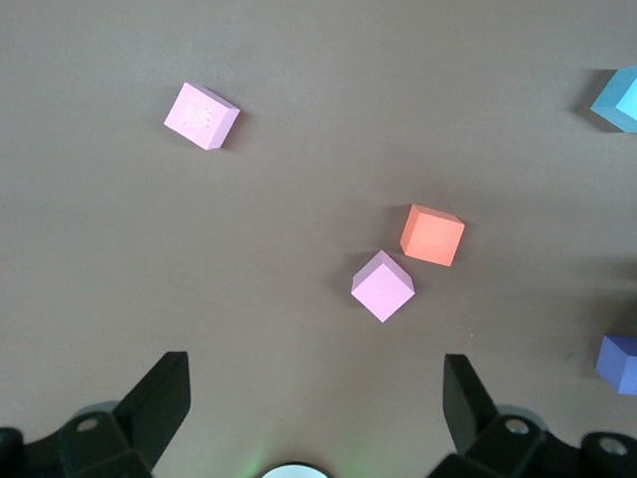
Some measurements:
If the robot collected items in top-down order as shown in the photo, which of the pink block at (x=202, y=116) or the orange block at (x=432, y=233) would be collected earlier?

the pink block

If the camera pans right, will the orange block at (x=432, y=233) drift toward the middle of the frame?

yes

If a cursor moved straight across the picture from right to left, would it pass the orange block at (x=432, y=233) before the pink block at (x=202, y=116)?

yes

